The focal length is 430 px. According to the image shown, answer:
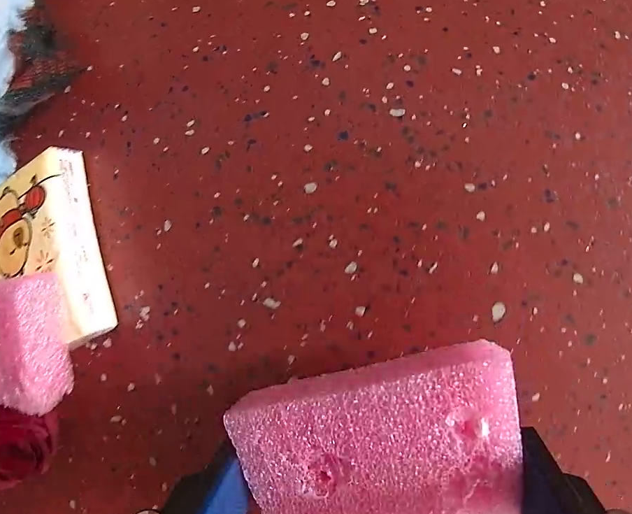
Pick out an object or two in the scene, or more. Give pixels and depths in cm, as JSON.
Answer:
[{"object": "tissue pack", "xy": [42, 233], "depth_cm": 14.3}, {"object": "tabletop", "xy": [463, 128], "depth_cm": 13.6}]

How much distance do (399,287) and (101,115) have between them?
0.146m

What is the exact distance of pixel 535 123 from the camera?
131mm

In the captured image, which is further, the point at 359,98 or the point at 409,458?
the point at 359,98

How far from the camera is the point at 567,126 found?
128 millimetres

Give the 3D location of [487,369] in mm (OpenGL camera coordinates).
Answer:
(38, -25, -89)

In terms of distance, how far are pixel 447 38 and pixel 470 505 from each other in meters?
0.151

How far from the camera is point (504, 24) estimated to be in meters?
0.134

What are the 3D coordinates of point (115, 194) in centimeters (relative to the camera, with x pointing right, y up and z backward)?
(-8.2, 2.8, -16.2)

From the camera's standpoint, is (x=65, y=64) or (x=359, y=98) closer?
(x=359, y=98)

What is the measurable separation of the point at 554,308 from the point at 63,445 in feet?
0.719

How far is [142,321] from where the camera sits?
157 millimetres

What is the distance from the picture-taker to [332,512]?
0.093m

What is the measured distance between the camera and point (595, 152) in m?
0.126

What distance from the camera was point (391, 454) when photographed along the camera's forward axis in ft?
0.298

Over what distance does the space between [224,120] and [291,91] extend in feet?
0.088

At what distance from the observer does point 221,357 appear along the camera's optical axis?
0.150m
